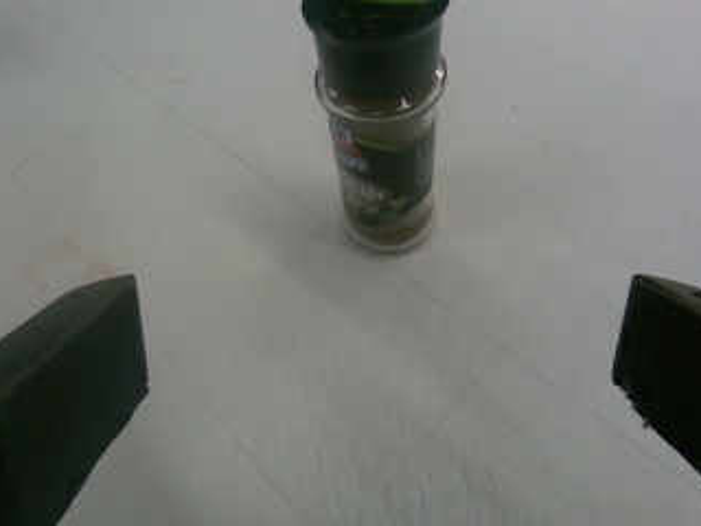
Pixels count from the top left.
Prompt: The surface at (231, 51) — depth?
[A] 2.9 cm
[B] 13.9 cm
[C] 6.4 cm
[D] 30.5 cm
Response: [D] 30.5 cm

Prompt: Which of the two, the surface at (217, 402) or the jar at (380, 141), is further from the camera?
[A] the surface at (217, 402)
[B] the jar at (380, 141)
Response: [A] the surface at (217, 402)

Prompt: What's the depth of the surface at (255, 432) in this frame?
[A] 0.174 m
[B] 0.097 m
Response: [A] 0.174 m

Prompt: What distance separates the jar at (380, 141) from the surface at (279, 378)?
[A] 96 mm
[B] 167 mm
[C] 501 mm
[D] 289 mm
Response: [A] 96 mm

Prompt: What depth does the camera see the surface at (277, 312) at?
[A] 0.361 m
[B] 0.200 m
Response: [B] 0.200 m

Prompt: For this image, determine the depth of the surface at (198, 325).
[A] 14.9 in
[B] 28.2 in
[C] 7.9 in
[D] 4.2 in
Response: [C] 7.9 in

